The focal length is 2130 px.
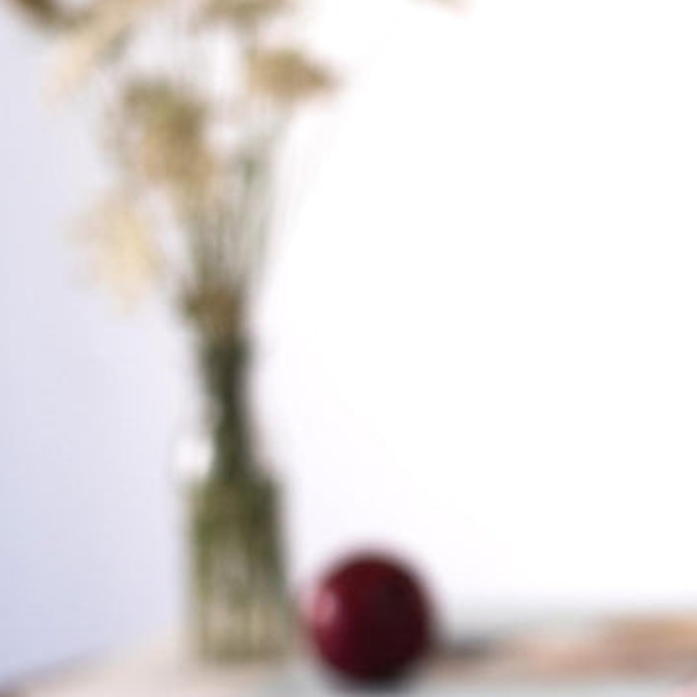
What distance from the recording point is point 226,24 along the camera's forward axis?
1.49 meters

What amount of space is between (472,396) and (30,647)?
1.97 ft

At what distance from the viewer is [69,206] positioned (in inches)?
80.6

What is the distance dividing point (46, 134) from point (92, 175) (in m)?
0.07

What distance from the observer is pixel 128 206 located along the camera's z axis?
1479mm

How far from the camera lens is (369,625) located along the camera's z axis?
4.34ft

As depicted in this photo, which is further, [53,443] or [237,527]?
[53,443]

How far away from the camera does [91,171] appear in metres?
2.02

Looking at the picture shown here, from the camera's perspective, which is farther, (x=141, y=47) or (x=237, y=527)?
(x=141, y=47)

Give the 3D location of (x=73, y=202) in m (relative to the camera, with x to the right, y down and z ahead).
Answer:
(-0.26, -0.14, 2.04)

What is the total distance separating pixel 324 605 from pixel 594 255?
50cm

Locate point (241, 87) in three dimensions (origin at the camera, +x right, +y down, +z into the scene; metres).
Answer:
(-0.07, -0.18, 1.47)

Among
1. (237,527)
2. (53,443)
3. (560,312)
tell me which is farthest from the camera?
(53,443)

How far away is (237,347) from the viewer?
4.73ft

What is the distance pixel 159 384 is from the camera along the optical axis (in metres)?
2.00

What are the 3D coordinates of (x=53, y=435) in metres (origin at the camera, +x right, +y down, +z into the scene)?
(-0.29, 0.08, 2.08)

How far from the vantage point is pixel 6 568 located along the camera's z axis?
84.4 inches

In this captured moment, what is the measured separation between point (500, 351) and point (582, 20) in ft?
0.92

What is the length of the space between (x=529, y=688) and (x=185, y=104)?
0.45m

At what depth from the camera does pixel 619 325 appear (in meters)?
1.71

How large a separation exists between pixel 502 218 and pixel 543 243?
4 centimetres

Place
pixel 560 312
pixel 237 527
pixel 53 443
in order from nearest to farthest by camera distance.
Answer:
pixel 237 527 → pixel 560 312 → pixel 53 443

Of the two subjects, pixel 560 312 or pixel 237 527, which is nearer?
pixel 237 527
